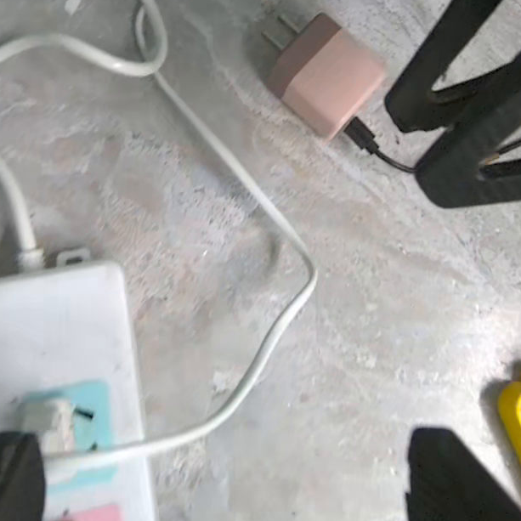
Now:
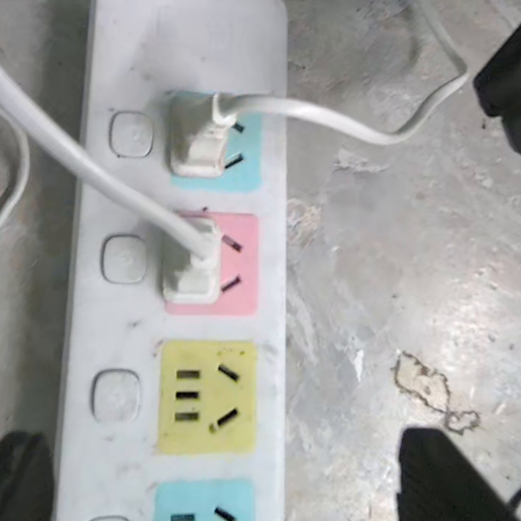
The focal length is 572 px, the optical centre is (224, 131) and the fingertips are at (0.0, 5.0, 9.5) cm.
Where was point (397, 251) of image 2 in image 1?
[288, 463]
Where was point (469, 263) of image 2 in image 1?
[364, 454]
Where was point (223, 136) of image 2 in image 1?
[69, 433]
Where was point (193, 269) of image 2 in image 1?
out of view
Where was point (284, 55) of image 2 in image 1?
[126, 324]
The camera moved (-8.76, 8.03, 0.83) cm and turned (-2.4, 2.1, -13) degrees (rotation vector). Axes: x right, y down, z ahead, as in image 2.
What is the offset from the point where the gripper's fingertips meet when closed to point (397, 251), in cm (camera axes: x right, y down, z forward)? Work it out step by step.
In image 1: (288, 463)
Lens distortion: small
Corrected for the turn = (288, 463) rotated by (2.4, -2.1, 13) degrees = (194, 435)
Disparity in x = 194 - 397 = -203 px
Pixels from centre = 194 - 224 = -30 px
Depth = (focal length * move right - pixels from centre * move ahead) / disparity = (572 * (-8.76) - (-30) * 0.83) / (-203) = (-5010.72 - (-24.9)) / (-203) = -4985.82 / (-203) = 24.6 cm
Right of the camera ~ 7.4 cm
Down from the camera ~ 4.8 cm
Offset = (right, down, depth) - fingertips = (7.4, 4.8, 24.6) - (0.0, 5.0, 9.5) = (7.4, -0.2, 15.1) cm
Would closing now pinch that exact spot? no
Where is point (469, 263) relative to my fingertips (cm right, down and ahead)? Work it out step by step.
In image 1: (364, 454)
Lens distortion: small
Corrected for the turn = (364, 454) rotated by (2.4, -2.1, 13) degrees = (268, 442)
Disparity in x = 268 - 469 = -201 px
Pixels from centre = 268 - 224 = 44 px
Depth = (focal length * move right - pixels from centre * move ahead) / disparity = (572 * (-8.76) - 44 * 0.83) / (-201) = (-5010.72 - 36.52) / (-201) = -5047.24 / (-201) = 25.1 cm
Right of the camera ~ 10.8 cm
Down from the camera ~ 5.4 cm
Offset = (right, down, depth) - fingertips = (10.8, 5.4, 25.1) - (0.0, 5.0, 9.5) = (10.8, 0.4, 15.6) cm
Would closing now pinch that exact spot? no
